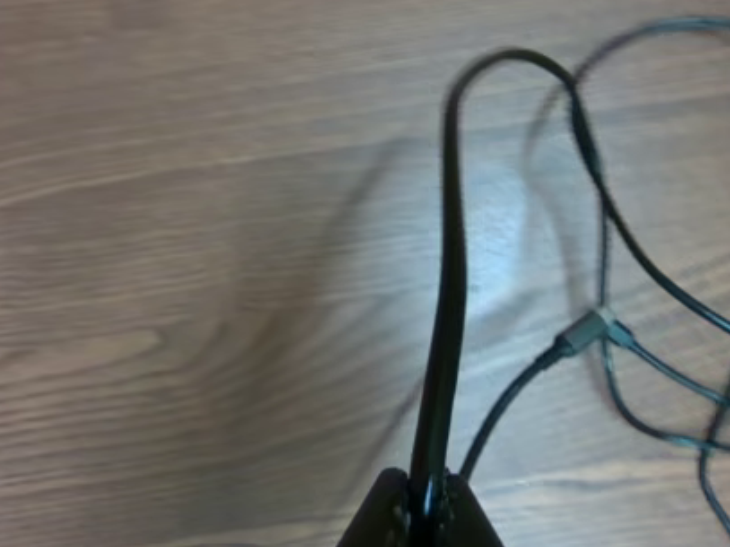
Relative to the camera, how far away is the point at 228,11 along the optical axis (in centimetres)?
35.4

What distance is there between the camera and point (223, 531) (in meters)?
0.34

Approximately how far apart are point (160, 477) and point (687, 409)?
12.50 inches

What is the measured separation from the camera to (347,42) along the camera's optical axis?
0.35 m

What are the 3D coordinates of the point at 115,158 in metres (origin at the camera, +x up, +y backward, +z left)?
(0.066, -0.355, 0.142)

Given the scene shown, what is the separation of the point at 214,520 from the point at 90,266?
6.45 inches

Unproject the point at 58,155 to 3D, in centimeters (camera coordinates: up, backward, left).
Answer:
(6.7, -35.6, 17.4)

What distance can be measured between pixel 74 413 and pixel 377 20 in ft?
0.95

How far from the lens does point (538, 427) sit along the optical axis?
338 millimetres

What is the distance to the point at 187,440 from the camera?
348 millimetres

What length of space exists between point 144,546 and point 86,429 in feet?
0.25

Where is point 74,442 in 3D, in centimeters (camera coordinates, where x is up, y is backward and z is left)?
(-9.7, -35.1, 16.6)

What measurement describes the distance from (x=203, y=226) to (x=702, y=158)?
30.3 cm

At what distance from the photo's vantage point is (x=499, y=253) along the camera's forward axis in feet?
1.12

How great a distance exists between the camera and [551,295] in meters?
0.34

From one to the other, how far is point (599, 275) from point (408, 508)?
0.29 meters

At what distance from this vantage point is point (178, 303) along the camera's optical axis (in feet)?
1.15

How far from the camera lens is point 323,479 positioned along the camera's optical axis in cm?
34.4
